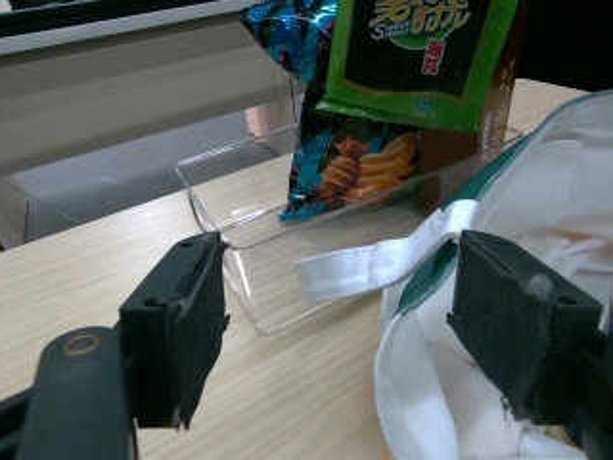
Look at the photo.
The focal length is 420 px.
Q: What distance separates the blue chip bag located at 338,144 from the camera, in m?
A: Looks like 0.342 m.
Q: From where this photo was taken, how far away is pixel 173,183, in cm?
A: Around 192.8 cm.
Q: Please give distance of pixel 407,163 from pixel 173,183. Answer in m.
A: It comes to 1.728 m.
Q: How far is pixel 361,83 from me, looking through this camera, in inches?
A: Maybe 11.1 in.
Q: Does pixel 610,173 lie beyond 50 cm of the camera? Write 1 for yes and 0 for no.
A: 0
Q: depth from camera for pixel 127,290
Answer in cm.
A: Around 35.6 cm.
